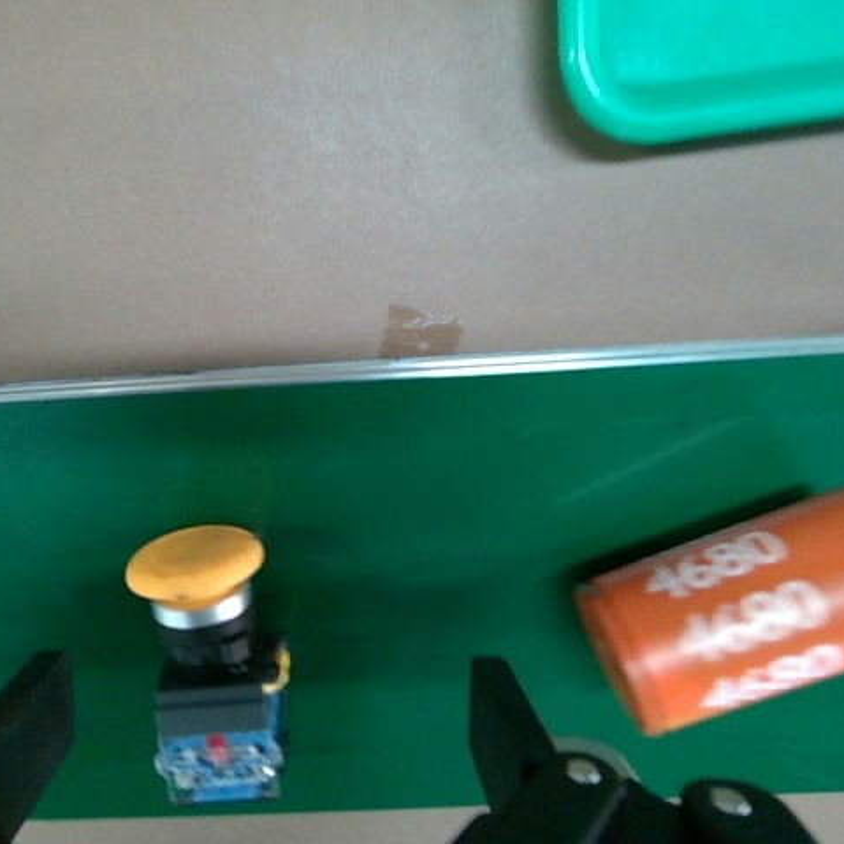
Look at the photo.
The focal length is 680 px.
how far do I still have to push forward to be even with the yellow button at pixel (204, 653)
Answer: Around 2.8 centimetres
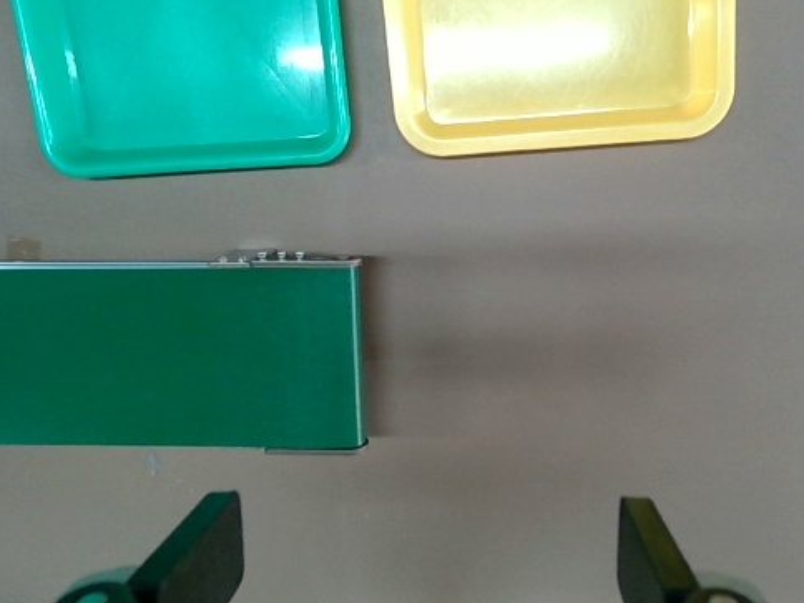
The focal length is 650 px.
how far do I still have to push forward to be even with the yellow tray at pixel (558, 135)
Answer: Around 36.5 centimetres
